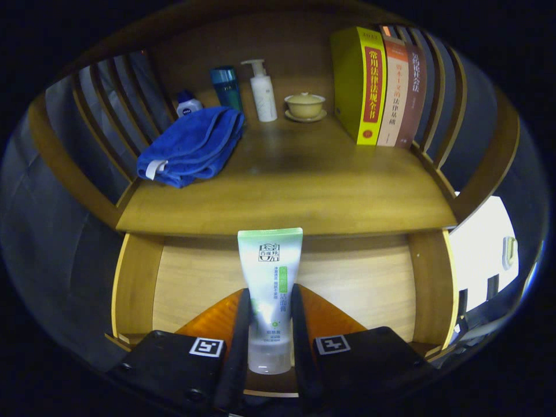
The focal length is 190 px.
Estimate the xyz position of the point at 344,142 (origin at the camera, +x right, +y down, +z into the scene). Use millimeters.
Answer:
(125, -141, 319)

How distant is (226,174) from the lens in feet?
0.963

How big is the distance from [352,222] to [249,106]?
1.319 feet

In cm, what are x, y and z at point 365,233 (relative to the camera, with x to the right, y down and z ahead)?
(10.1, 3.2, 20.2)

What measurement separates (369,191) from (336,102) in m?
0.289

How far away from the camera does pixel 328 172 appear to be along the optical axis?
0.884ft

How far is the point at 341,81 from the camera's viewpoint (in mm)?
289

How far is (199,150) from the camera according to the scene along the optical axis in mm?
266

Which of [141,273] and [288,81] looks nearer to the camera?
[141,273]

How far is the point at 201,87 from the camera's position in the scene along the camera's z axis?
34.5cm

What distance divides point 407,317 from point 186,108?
685 mm

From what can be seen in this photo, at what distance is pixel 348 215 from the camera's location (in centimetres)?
21.8

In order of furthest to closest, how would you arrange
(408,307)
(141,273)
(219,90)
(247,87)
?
(247,87)
(219,90)
(141,273)
(408,307)

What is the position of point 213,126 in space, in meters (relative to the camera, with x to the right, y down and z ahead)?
(-0.107, -0.160, 0.279)

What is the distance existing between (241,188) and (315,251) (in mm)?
178

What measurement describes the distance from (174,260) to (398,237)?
17.99 inches

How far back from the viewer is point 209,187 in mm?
277

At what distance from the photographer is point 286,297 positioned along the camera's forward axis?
120 millimetres

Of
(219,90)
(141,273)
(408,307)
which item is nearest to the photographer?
(408,307)

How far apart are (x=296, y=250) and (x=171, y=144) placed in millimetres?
282

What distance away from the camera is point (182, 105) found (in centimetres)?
34.9

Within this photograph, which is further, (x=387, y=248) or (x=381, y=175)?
(x=387, y=248)

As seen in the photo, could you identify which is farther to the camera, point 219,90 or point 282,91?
point 282,91
